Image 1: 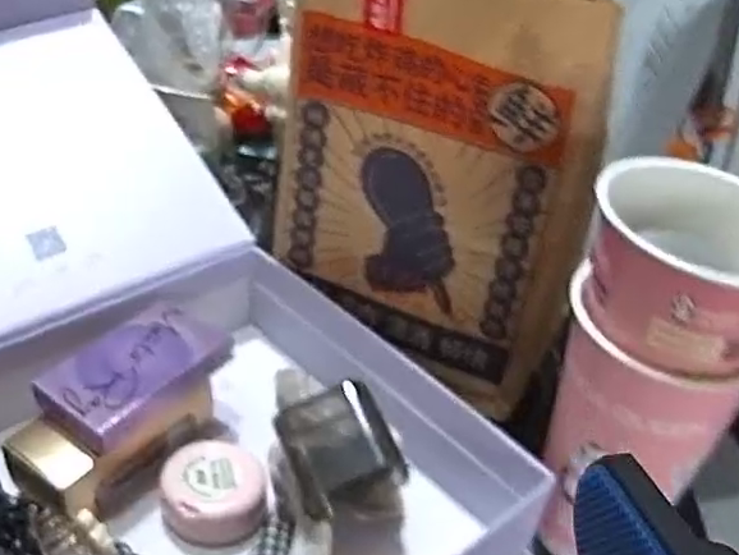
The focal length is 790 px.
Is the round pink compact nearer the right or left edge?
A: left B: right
A
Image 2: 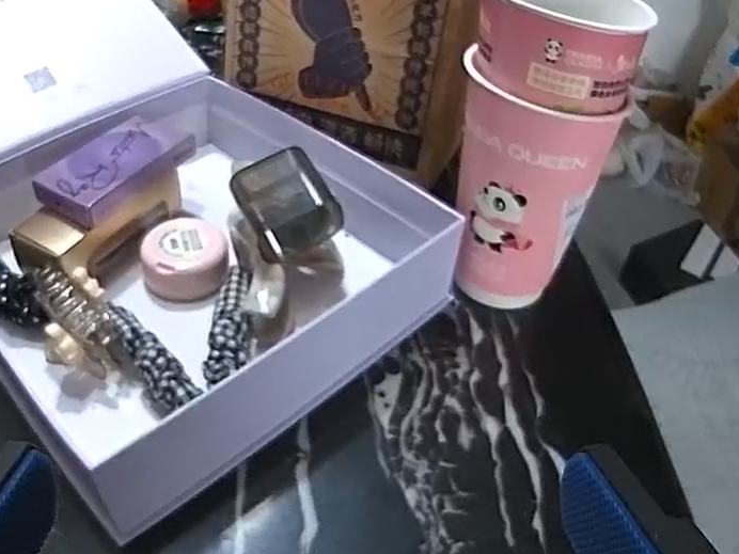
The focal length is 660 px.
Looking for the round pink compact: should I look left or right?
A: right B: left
B
